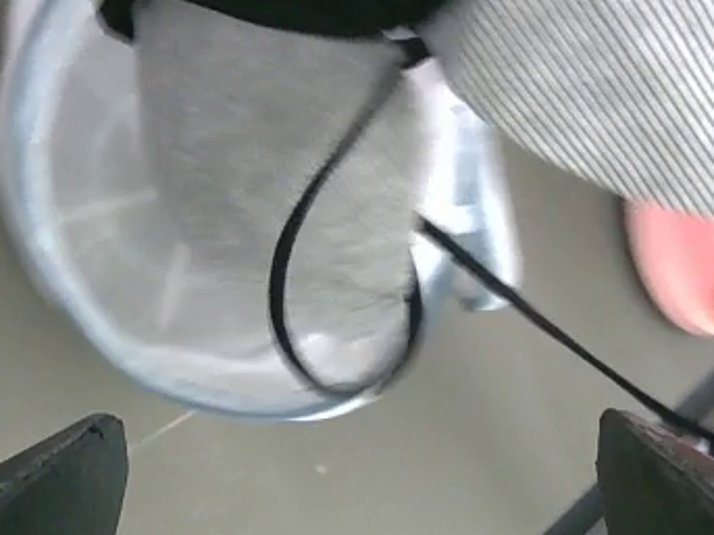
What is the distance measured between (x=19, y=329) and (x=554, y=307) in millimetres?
321

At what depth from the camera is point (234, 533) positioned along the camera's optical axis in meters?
0.373

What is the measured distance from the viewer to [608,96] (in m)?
0.168

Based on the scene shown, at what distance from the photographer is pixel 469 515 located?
460mm

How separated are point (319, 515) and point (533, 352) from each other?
177mm

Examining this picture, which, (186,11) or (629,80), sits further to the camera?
(186,11)

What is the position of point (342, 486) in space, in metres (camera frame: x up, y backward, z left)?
(-0.113, -0.411, 0.007)

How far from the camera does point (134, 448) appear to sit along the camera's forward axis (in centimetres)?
34.9

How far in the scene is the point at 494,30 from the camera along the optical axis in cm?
16.9

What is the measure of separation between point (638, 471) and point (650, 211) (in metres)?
0.445

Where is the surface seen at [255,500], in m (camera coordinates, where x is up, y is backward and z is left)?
(-0.112, -0.381, 0.049)

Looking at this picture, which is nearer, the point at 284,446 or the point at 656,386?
the point at 284,446

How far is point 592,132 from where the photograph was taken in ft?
0.568

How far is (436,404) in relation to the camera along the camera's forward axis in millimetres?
452

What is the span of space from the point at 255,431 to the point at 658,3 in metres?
0.282

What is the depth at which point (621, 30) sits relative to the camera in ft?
0.527

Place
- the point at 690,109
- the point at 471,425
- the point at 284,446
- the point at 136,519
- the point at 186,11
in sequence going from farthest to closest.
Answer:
the point at 471,425 > the point at 284,446 > the point at 136,519 > the point at 186,11 > the point at 690,109
